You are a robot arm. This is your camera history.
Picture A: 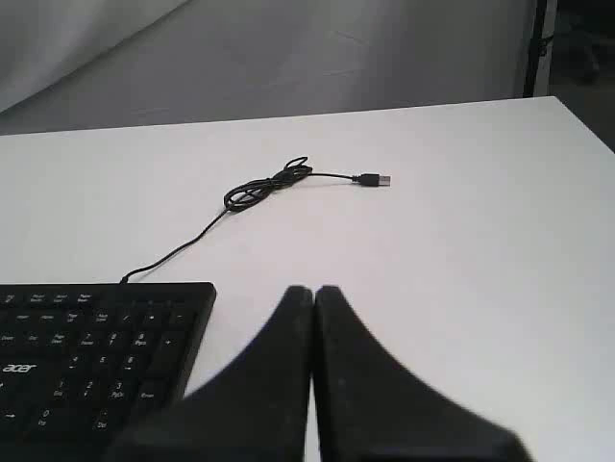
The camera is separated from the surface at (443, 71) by 109.3 centimeters.
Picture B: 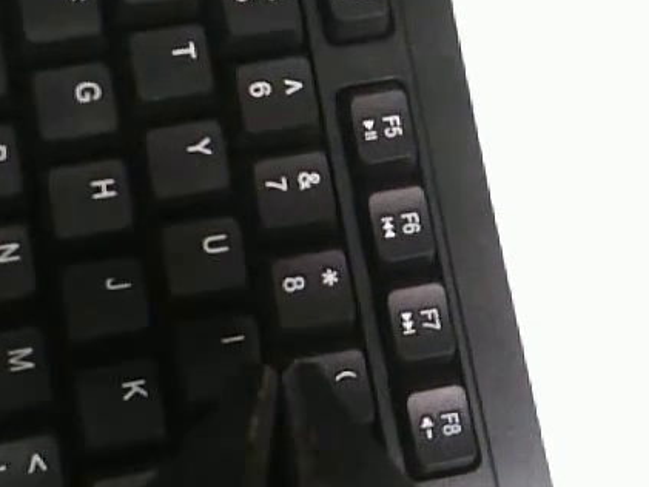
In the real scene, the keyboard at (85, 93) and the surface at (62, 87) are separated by 0.4 centimeters, point to point.
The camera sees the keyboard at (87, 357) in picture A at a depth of 29.7 centimeters.
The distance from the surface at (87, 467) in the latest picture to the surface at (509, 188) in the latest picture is 10.4 centimeters.
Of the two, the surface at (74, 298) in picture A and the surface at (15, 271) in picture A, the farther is the surface at (15, 271) in picture A.
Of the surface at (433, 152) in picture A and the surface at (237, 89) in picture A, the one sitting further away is the surface at (237, 89) in picture A.
